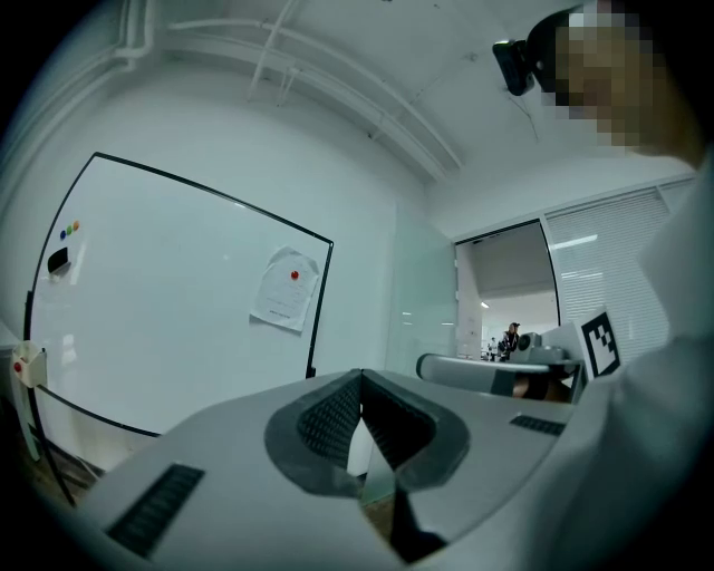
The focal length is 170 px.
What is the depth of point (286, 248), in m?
0.623
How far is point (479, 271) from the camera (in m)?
2.860
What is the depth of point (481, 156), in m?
1.462
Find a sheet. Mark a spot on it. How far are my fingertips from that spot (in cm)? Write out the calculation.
Where the fingertips would meet: at (369, 362), depth ≈ 11.0 cm
Sheet: at (283, 291), depth ≈ 60.1 cm
Ahead = object depth - fingertip depth = 60.1 - 11.0 = 49.1 cm
Right of the fingertips ≈ -28.6 cm
Down from the fingertips ≈ -2.9 cm
Distance = √(ahead² + right² + down²) = √(49.1² + (-28.6)² + (-2.9)²) = 56.9 cm
